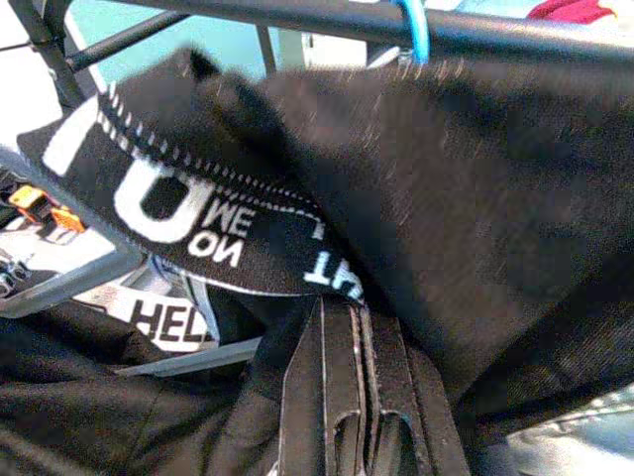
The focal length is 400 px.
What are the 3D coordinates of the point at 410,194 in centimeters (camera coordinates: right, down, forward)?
(1.7, -0.7, 7.0)

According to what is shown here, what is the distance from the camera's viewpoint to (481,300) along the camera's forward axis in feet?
0.27

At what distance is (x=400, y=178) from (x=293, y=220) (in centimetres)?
2.2

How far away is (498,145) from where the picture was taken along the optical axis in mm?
73

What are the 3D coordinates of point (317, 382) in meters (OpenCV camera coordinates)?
(0.000, 0.025, 0.069)

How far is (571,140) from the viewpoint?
71 millimetres

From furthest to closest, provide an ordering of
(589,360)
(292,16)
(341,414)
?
1. (292,16)
2. (589,360)
3. (341,414)

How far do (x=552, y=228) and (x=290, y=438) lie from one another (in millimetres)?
63

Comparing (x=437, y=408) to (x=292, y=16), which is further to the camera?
(x=292, y=16)

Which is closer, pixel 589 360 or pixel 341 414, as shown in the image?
pixel 341 414

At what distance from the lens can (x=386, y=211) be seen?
70 millimetres

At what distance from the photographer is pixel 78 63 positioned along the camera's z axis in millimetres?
425

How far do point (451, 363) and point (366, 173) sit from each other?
0.04 meters

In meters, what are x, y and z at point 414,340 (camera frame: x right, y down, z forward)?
(0.019, 0.020, 0.074)

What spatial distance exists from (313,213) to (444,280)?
0.095 ft

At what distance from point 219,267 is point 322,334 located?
23mm

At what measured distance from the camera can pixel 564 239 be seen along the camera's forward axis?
0.08 m

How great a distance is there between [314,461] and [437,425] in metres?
0.02

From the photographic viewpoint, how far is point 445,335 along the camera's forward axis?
0.261 ft

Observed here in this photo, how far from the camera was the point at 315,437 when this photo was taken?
2.44 inches

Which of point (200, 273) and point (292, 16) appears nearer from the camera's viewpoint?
point (200, 273)

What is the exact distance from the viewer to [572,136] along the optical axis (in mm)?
71

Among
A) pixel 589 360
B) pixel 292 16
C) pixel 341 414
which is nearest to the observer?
pixel 341 414
